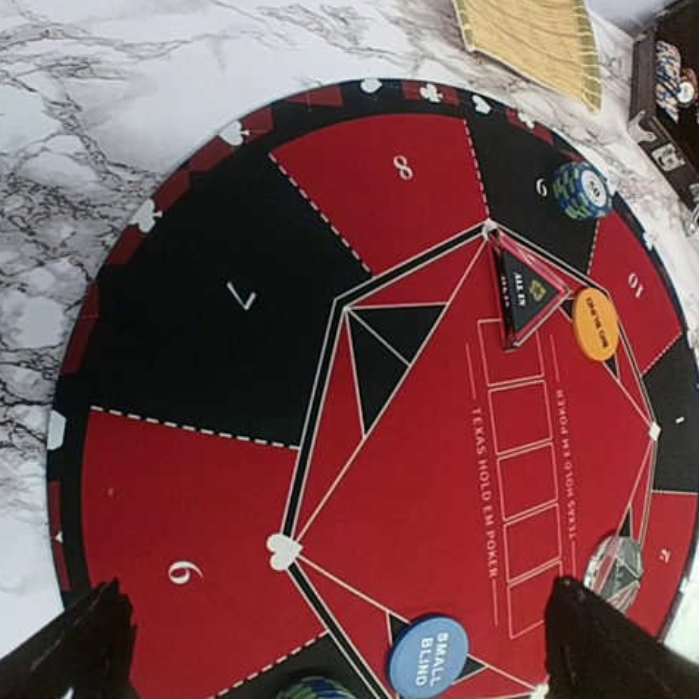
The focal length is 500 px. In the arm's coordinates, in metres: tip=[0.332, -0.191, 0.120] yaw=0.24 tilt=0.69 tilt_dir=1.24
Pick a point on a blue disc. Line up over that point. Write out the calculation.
Blue disc: at (429, 654)
Where the gripper would land: (227, 521)
Offset right in the picture ≈ 0.097 m
Offset up in the picture ≈ -0.080 m
Picture right, in the arm's axes = (cos(yaw), sin(yaw)) = (cos(0.24), sin(0.24)) = (0.971, 0.238)
Picture up, in the arm's axes = (-sin(yaw), cos(yaw)) = (-0.238, 0.971)
Move = offset right * picture right + offset up * picture up = 0.097 * (0.971, 0.238) + (-0.080) * (-0.238, 0.971) = (0.113, -0.055) m
New position = tip + move = (0.332, -0.191) + (0.113, -0.055) = (0.445, -0.246) m
Length of the move = sqrt(0.113^2 + (-0.055)^2) = 0.126 m
Lined up before the move (within 0.02 m)? 0.126 >= 0.02, so no
